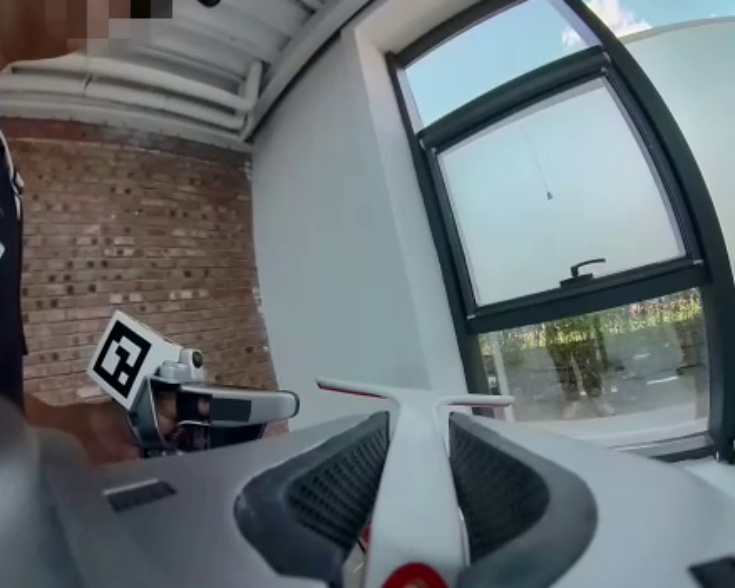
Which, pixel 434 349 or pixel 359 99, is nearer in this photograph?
pixel 434 349

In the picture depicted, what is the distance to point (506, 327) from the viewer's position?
840mm

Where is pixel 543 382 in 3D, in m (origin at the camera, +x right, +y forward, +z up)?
(0.678, 0.809, -0.362)

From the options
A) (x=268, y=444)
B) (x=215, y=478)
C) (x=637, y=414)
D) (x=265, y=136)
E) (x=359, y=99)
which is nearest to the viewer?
(x=215, y=478)

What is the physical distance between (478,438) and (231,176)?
2.011 m

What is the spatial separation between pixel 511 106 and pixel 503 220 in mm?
469

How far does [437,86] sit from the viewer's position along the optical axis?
102.4 centimetres

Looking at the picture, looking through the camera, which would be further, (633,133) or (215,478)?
(633,133)

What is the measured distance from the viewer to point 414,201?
3.153 ft

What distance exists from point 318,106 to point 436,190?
76.2 centimetres

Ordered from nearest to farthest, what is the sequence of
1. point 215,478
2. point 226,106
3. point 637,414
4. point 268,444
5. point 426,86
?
point 215,478, point 268,444, point 637,414, point 426,86, point 226,106

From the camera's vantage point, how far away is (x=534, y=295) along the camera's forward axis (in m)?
0.759

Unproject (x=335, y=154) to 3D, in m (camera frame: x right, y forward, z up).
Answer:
(-0.155, 1.026, 0.599)

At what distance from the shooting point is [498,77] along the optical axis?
0.798 metres

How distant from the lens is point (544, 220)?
0.763 metres

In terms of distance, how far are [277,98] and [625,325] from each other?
230.7cm

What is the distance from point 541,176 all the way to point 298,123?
1.264 metres

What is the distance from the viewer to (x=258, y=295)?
1.619m

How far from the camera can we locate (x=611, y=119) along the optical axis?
0.525m

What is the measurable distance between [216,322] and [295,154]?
102.7 cm

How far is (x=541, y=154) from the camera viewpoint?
2.435ft

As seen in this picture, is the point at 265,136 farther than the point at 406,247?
Yes

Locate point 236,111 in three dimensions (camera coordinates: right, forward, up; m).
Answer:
(-0.871, 1.346, 1.124)
